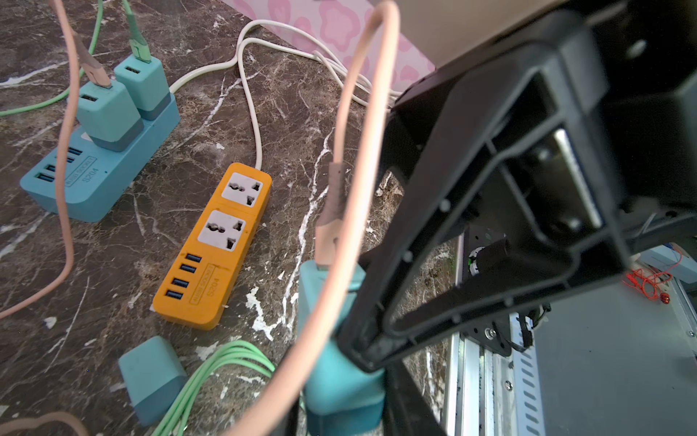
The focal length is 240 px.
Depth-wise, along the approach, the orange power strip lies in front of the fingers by 0.117 m.
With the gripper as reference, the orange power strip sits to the left.
